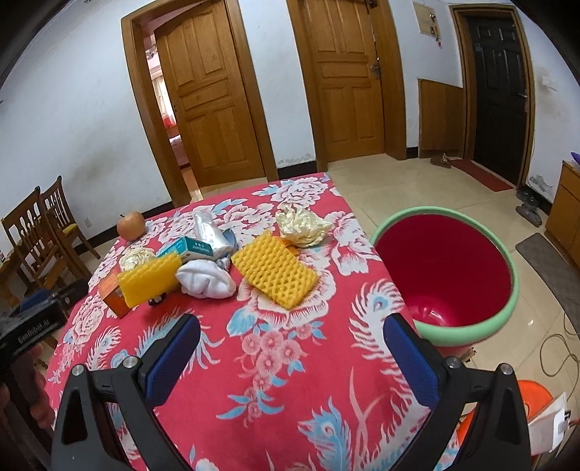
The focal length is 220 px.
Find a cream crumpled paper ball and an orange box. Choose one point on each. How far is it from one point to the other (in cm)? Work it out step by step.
Cream crumpled paper ball: at (303, 225), depth ≈ 27.4 cm
Orange box: at (111, 294), depth ≈ 22.5 cm
Difference in the image plane ≈ 27.3 cm
Depth difference = 27.4 − 22.5 = 4.9 cm
Distance = √(difference in the image plane² + depth difference²) = √(27.3² + 4.9²) = 27.7 cm
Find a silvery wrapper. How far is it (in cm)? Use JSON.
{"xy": [208, 230], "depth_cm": 28.5}
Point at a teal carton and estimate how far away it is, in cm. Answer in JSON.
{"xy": [189, 250], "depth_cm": 22.2}
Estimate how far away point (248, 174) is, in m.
2.037
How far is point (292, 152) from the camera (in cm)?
175.7
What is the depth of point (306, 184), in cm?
44.9
